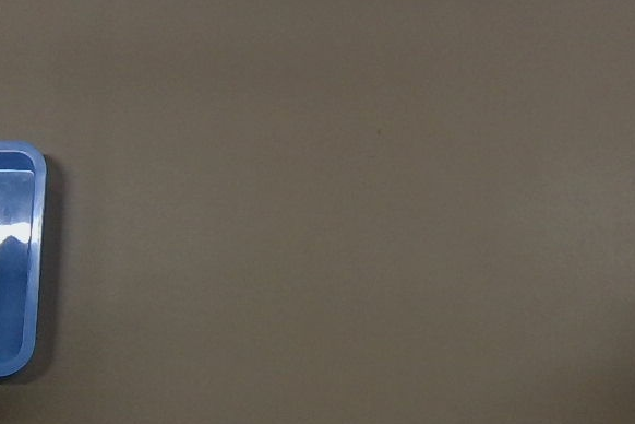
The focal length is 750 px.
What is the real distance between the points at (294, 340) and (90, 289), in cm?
24.6
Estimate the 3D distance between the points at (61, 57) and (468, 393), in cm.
63.7
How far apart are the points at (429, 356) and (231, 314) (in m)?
0.237
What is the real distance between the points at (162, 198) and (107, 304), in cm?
14.0
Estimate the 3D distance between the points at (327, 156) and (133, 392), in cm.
35.6
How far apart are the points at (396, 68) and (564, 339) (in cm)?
38.6
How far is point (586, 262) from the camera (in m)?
0.889
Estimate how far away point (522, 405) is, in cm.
85.9
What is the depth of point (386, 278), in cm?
88.6
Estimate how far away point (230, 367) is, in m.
0.862
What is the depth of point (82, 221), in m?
0.886
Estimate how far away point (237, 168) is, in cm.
89.8
